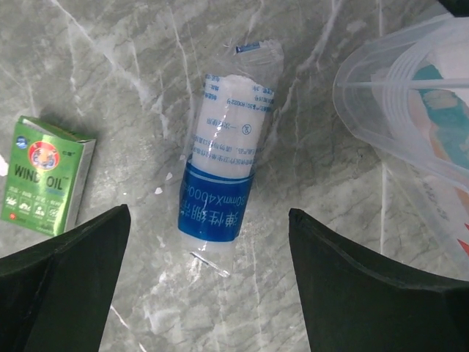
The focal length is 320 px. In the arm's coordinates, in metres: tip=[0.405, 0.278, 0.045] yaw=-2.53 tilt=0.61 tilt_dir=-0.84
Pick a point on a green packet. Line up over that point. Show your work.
Green packet: pixel (52, 150)
Where the gripper would land: (206, 214)
Gap right in the picture ≈ -0.078 m
Gap up in the picture ≈ 0.028 m
Picture right, in the arm's axes = (cos(yaw), sin(yaw)) = (cos(-2.53), sin(-2.53)) = (-0.819, -0.574)
Picture up, in the arm's axes = (-sin(yaw), cos(yaw)) = (0.574, -0.819)
Move = gap right × picture right + gap up × picture up = -0.078 × (-0.819, -0.574) + 0.028 × (0.574, -0.819) = (0.080, 0.022) m
New position = tip + move = (0.405, 0.278) + (0.080, 0.022) = (0.485, 0.300) m
Distance to move = √(0.080² + 0.022²) = 0.083 m
Lined up before moving (within 0.02 m)? 0.083 ≥ 0.02, so no
